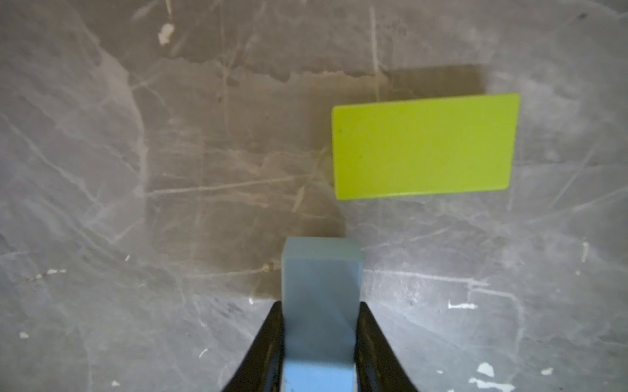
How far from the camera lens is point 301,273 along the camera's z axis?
7.8cm

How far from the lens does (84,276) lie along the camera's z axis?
0.105 m

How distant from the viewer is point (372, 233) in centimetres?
9.7

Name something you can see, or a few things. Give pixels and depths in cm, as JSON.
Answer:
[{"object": "light blue block", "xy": [321, 271], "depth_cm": 7.7}, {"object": "lime green block", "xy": [424, 145], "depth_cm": 7.4}]

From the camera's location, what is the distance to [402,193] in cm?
7.8

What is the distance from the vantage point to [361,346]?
6.8 cm

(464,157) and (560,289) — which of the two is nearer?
(464,157)

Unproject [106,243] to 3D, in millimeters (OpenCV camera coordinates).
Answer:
(-96, 23, 101)

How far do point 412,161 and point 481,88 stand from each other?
0.042 meters

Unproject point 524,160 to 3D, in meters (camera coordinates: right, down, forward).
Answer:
(0.085, -0.011, 0.089)

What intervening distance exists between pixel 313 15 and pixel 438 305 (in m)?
0.129

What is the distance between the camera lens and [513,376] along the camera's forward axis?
11.3 centimetres

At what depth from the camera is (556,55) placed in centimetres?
8.1

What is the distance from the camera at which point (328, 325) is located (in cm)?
8.1

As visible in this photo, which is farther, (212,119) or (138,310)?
(138,310)

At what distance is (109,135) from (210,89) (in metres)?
0.047

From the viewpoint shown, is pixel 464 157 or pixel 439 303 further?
pixel 439 303

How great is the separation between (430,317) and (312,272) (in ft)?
0.233
